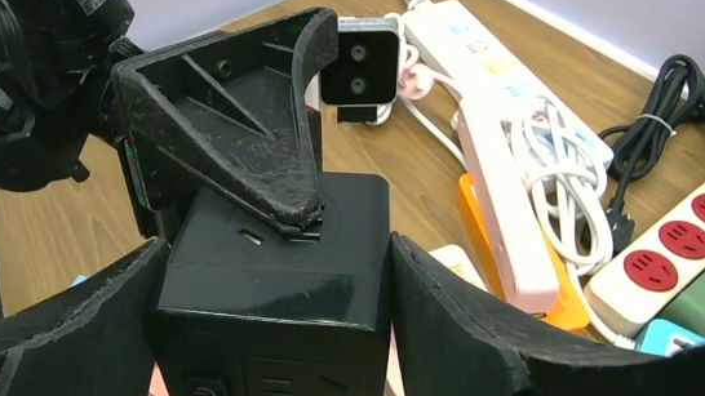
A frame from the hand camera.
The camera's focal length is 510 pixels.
### With the photo rotated by one half turn, is the orange block seen at (570, 315) to the left or right of the black cube socket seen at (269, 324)?
(1) right (2) left
(2) left

### Suppose a robot labels objects in order along a horizontal pass, and the orange block seen at (570, 315) gets an earlier label than the black cube socket. Did it start at the left or right?
(1) right (2) left
(1) right

### Dragging both straight at the camera, does the orange block seen at (570, 315) reach it after the black cube socket?
(1) yes (2) no
(1) yes

### Would the black cube socket lead if the black cube socket and the orange block seen at (570, 315) got reeled in toward the camera together?
(1) no (2) yes
(2) yes

